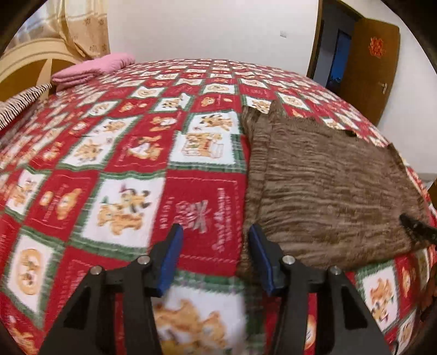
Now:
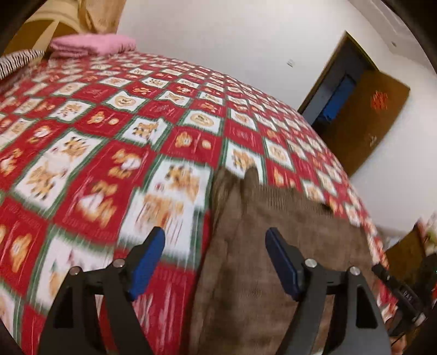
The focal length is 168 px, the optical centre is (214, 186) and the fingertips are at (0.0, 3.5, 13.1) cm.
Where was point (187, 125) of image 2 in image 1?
[206, 93]
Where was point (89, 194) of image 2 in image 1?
[137, 145]
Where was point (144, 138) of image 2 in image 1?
[173, 107]
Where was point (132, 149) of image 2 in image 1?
[165, 115]
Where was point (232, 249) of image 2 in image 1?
[271, 148]
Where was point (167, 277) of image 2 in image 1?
[218, 180]
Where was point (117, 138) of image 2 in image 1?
[151, 112]
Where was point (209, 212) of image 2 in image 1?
[244, 135]
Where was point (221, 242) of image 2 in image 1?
[260, 147]
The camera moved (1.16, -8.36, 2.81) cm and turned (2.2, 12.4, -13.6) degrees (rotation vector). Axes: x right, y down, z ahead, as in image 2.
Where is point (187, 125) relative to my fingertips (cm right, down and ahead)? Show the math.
In image 1: (206, 93)
Lens distortion: too large to triangulate
Depth by eye ≈ 31.8 cm
Right of the camera ≈ -5.5 cm
Down from the camera ≈ -12.2 cm
From the fingertips = (right, down, depth) − fingertips = (-5.5, -12.2, 31.8) − (0.0, 3.5, 13.1) = (-5.5, -15.7, 18.7) cm
Would the fingertips close on that exact spot? no
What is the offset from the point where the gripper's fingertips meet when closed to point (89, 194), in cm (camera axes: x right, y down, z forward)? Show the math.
In image 1: (137, 145)
Lens distortion: too large to triangulate
Depth by eye ≈ 14.7 cm
Right of the camera ≈ -13.7 cm
Down from the camera ≈ 1.0 cm
From the fingertips = (right, down, depth) − fingertips = (-13.7, 1.0, 14.7) − (0.0, 3.5, 13.1) = (-13.7, -2.5, 1.6) cm
Would the fingertips close on that exact spot? no
